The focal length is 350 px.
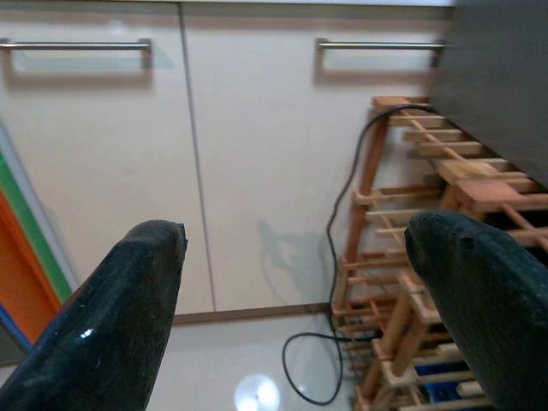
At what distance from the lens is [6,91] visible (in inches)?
19.12

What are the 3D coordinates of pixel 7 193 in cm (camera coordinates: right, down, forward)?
(-43.8, -1.3, 56.4)

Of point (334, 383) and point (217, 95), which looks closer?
point (217, 95)

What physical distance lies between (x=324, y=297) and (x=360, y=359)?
0.159 m

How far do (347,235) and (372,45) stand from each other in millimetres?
371

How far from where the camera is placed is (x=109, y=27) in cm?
45.5

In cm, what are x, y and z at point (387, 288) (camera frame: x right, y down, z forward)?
(25.4, 19.9, 77.9)

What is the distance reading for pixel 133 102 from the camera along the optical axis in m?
0.517

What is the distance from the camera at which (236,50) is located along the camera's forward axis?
1.609 feet

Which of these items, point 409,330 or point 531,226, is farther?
point 409,330

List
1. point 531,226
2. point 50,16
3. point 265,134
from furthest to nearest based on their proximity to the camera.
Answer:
1. point 265,134
2. point 50,16
3. point 531,226

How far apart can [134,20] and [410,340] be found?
568mm

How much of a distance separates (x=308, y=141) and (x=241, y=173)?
128mm

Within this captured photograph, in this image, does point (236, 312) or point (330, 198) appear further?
point (236, 312)

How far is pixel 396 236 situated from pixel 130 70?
1.507ft

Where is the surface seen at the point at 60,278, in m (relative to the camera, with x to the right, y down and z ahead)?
(-0.439, 0.160, 0.704)

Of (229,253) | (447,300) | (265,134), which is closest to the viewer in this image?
(447,300)

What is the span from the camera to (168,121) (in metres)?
0.540

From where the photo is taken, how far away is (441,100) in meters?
0.482

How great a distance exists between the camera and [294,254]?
750 millimetres

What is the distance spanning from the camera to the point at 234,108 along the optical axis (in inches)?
21.23

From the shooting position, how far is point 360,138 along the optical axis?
563 mm

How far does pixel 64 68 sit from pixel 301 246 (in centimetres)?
51.7
